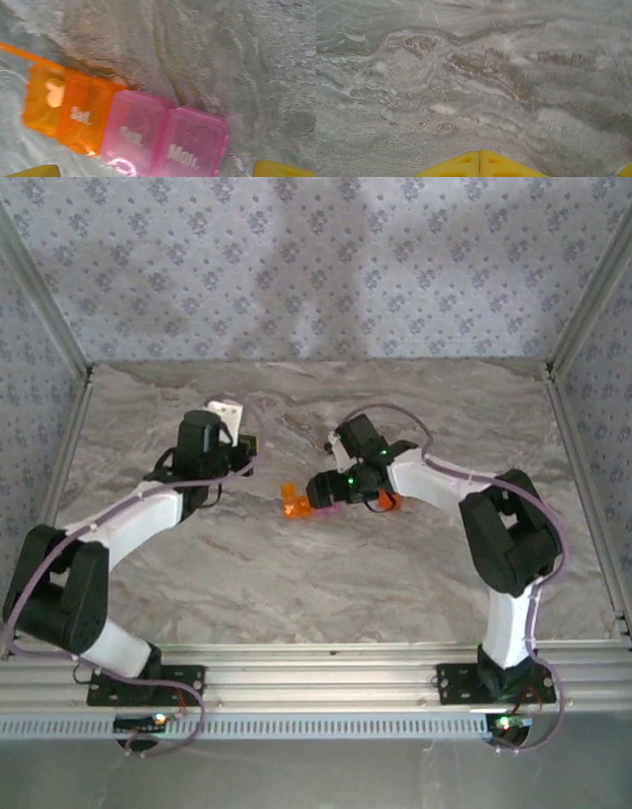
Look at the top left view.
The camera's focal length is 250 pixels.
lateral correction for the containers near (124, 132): left
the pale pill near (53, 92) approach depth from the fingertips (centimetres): 5.8
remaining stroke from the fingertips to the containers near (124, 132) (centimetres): 3.0
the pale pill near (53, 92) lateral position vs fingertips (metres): left by 0.059
